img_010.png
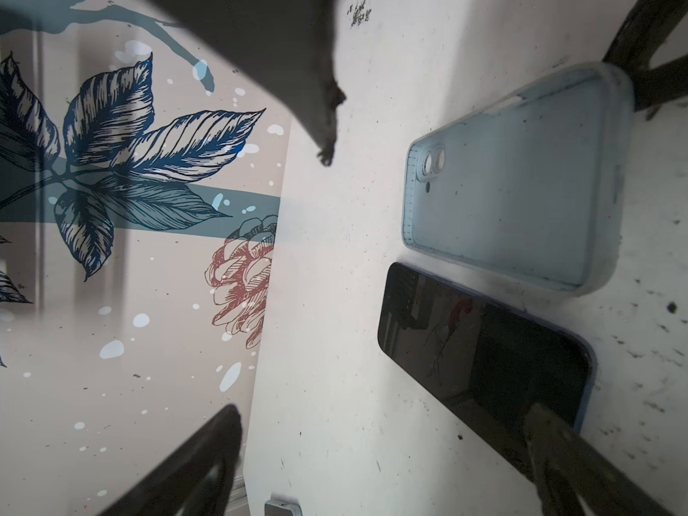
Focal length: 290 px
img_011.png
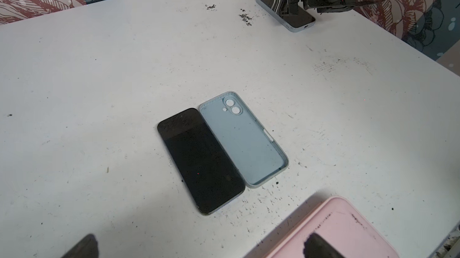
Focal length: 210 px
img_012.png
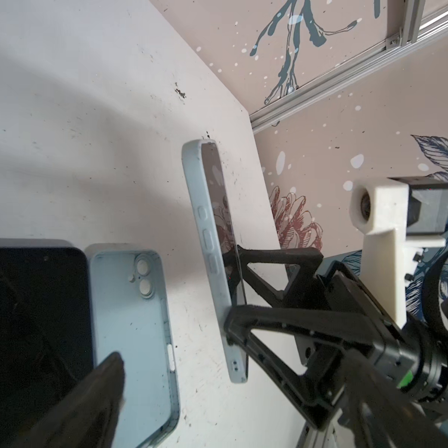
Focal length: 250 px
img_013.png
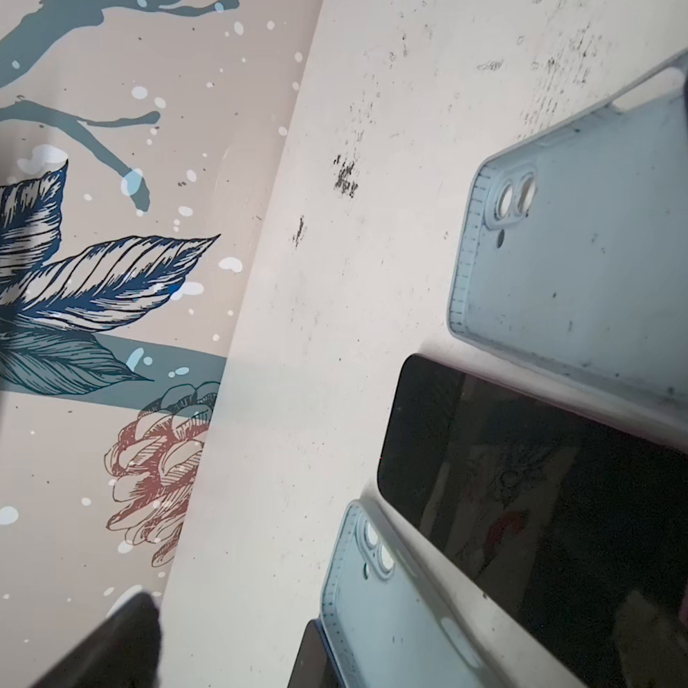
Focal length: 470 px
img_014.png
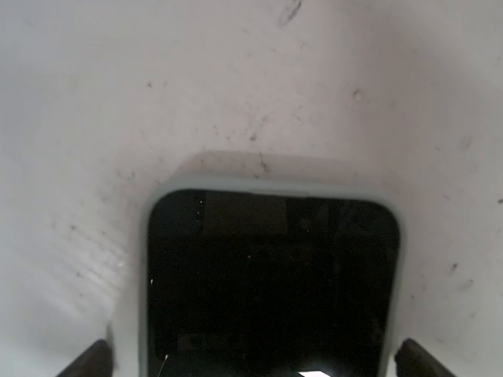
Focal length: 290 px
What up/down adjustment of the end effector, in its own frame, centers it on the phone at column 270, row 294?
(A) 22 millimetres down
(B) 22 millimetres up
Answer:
B
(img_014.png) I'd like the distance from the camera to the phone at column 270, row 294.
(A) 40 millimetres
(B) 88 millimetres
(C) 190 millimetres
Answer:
B
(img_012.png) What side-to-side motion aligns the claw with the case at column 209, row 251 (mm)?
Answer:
11 millimetres to the left.
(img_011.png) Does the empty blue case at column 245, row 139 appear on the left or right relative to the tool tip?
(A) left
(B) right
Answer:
B
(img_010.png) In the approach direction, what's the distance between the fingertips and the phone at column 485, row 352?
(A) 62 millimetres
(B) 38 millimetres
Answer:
A
